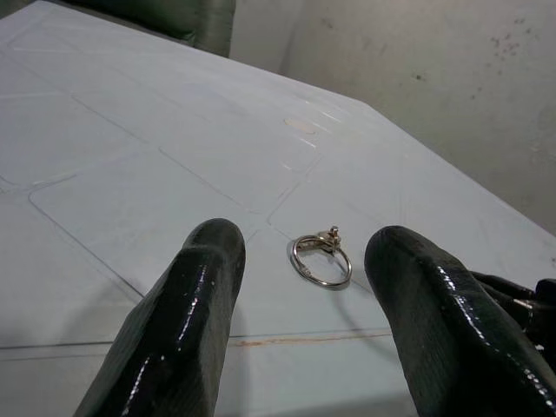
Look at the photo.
(1) How far away from the viewer does the surface at (455,293) sit? Roughly is fine.
Solution: About 7 centimetres
(2) Order the surface at (386,200) and the surface at (168,293) by distance to the camera: which is closest?
Solution: The surface at (168,293)
(3) In this picture, how far from the camera is the surface at (379,120)? Roughly is fine.
Solution: About 83 centimetres
